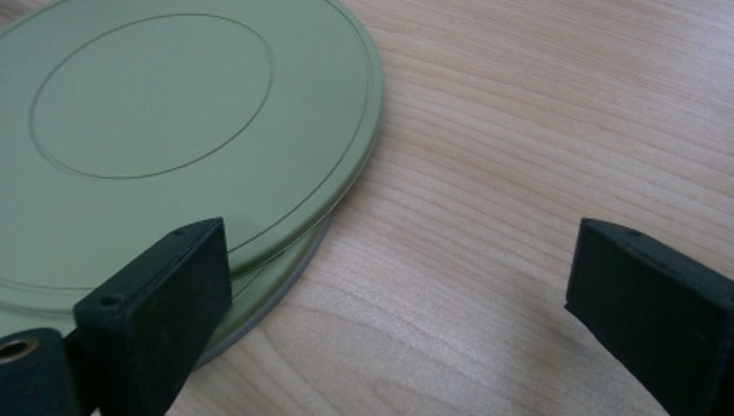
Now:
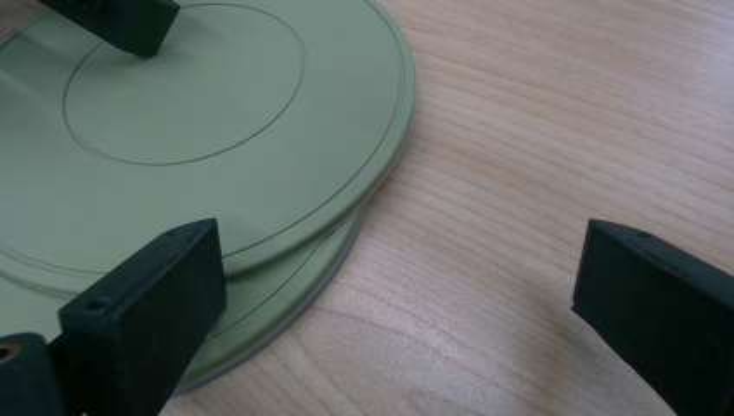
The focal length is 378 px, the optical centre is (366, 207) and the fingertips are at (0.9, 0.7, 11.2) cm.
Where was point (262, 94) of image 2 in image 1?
[230, 96]
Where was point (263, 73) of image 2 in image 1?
[232, 76]
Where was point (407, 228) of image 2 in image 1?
[375, 224]
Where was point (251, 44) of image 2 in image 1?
[220, 47]
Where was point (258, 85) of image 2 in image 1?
[227, 88]
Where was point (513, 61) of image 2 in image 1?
[480, 58]
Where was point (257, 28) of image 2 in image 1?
[222, 34]
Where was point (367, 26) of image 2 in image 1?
[334, 27]
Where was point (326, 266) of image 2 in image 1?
[293, 262]
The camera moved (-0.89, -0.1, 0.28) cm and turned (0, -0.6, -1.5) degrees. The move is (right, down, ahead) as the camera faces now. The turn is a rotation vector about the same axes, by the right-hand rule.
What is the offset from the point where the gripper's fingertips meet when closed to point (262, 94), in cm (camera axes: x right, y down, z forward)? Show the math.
In image 1: (230, 96)
Lens distortion: small
Without the rotation = (230, 96) rotated by (0, 0.6, 1.5) degrees = (237, 93)
Parallax in x = 237 - 262 = -25 px
Pixels from centre = 237 - 366 = -129 px
Depth = (focal length * move right - pixels from centre * move ahead) / parallax = (378 * (-0.89) - (-129) * 0.28) / (-25) = (-336.42 - (-36.12)) / (-25) = -300.3 / (-25) = 12.0 cm
Right of the camera = (x - centre x) * depth / focal length = (262 - 366) * 12.0 / 378 = -3.3 cm
Down from the camera = (y - centre y) * depth / focal length = (94 - 207) * 12.0 / 378 = -3.6 cm
From the fingertips = (right, down, depth) - fingertips = (-3.3, -3.6, 12.0) - (0.9, 0.7, 11.2) = (-4.2, -4.3, 0.8) cm
Between the fingers? no
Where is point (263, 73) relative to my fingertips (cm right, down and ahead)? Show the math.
In image 1: (232, 76)
Lens distortion: small
Without the rotation = (232, 76) rotated by (0, 0.6, 1.5) degrees = (240, 73)
Parallax in x = 240 - 263 = -23 px
Pixels from centre = 240 - 366 = -126 px
Depth = (focal length * move right - pixels from centre * move ahead) / parallax = (378 * (-0.89) - (-126) * 0.28) / (-23) = (-336.42 - (-35.28)) / (-23) = -301.14 / (-23) = 13.1 cm
Right of the camera = (x - centre x) * depth / focal length = (263 - 366) * 13.1 / 378 = -3.6 cm
Down from the camera = (y - centre y) * depth / focal length = (73 - 207) * 13.1 / 378 = -4.6 cm
From the fingertips = (right, down, depth) - fingertips = (-3.6, -4.6, 13.1) - (0.9, 0.7, 11.2) = (-4.5, -5.3, 1.9) cm
Between the fingers? no
